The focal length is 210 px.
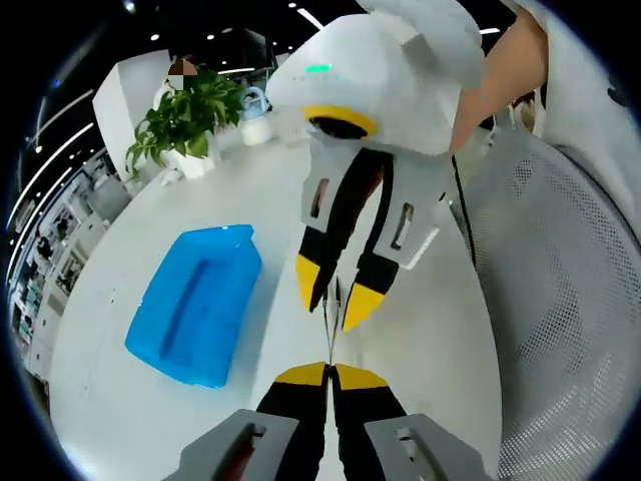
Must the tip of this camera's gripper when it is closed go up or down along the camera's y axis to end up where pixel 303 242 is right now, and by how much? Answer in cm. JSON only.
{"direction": "up", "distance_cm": 7.0}

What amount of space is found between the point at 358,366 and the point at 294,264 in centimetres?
13.2

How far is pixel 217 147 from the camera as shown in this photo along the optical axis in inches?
20.75

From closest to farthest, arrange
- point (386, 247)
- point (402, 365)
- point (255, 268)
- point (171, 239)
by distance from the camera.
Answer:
point (386, 247) < point (402, 365) < point (255, 268) < point (171, 239)

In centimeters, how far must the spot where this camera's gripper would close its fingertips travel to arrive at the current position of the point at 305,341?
6.8

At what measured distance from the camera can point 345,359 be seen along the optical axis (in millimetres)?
162

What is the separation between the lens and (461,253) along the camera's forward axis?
216mm

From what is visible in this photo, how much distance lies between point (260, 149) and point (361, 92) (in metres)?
0.611

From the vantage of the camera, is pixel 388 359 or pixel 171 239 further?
pixel 171 239

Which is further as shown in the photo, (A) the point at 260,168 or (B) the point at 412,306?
(A) the point at 260,168

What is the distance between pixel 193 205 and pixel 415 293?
0.460 metres

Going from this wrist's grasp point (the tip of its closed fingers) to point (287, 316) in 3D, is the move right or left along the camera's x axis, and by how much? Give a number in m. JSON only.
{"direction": "left", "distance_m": 0.046}

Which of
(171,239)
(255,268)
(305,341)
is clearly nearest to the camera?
(305,341)

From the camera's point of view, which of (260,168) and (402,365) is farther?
(260,168)

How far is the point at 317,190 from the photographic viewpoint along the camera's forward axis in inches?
5.11

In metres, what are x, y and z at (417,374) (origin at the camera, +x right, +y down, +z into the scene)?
(0.069, 0.094, 0.144)

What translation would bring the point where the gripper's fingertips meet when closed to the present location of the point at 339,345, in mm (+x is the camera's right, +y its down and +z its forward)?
(3, 16, 56)

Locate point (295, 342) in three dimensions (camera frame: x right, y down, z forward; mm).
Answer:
(-32, 75, 177)

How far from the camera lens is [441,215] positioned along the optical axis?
0.855 feet

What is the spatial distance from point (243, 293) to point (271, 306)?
3.2 centimetres

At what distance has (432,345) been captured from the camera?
0.516ft

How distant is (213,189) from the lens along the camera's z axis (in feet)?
1.368

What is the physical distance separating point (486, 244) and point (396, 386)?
7.86 inches

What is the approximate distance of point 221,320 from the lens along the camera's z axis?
160 millimetres

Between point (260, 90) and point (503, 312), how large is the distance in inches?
29.65

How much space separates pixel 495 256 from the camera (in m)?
0.199

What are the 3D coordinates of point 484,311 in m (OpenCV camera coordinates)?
(0.151, 0.052, 0.166)
